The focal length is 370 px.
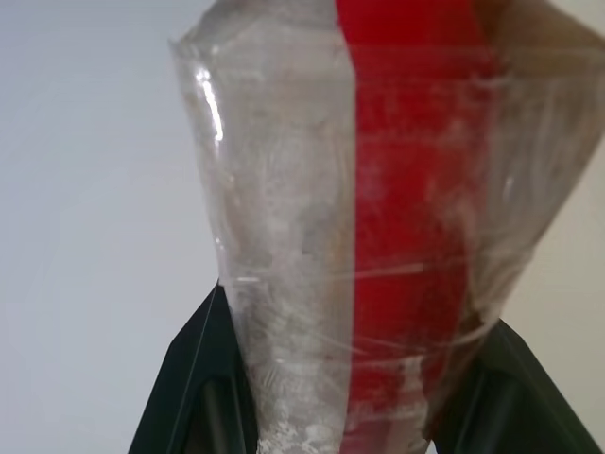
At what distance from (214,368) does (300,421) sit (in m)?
0.020

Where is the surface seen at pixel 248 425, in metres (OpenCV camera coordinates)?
(-0.010, 0.036, 0.067)

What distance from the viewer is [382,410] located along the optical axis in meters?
0.066

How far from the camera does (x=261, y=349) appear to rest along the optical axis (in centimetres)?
6.8

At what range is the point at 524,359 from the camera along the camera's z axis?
0.223 feet

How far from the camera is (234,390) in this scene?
2.46 inches

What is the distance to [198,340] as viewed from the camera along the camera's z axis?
0.221 ft

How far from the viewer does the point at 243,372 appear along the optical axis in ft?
0.216

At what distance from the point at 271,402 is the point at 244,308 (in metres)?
0.018

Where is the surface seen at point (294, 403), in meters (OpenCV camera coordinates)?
(-0.002, 0.032, 0.068)

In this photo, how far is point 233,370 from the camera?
0.062 metres

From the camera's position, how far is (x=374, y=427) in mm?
67

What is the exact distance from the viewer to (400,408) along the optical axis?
6.6 centimetres

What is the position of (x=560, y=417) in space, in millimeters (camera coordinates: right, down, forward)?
(42, 31, 61)
